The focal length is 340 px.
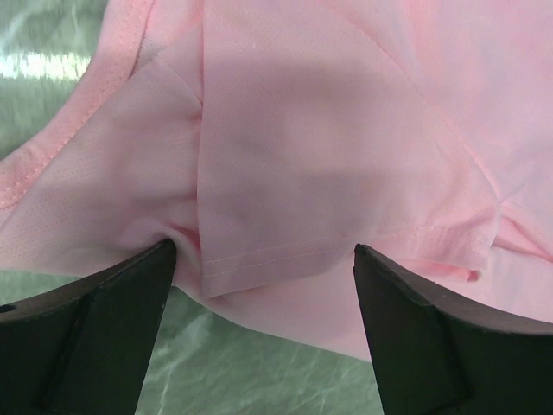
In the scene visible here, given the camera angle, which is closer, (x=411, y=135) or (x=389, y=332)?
(x=389, y=332)

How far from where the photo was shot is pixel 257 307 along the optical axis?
17.1 centimetres

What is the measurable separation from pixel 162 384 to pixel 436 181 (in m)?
0.182

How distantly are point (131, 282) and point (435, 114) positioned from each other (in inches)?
6.45

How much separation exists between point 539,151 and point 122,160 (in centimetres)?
23.7

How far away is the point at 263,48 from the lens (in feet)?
0.448

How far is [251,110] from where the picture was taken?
0.469 ft

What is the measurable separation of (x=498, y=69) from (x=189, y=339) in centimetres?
21.8

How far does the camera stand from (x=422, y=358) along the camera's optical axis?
79mm

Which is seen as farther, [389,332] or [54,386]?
[389,332]

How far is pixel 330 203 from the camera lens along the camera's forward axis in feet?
0.550

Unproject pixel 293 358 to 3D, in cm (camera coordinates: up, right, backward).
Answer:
(-8.7, 1.1, -19.7)

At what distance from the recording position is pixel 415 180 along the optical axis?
180mm

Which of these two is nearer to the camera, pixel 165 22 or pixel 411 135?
pixel 165 22

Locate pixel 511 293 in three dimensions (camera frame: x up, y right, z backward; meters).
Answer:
(-0.060, 0.169, -0.239)

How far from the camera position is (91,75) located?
12.2 cm

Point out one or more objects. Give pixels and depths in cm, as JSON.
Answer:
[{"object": "folded sleeve hem", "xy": [337, 251], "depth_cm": 17.7}]

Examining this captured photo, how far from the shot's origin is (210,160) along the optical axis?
0.471 ft
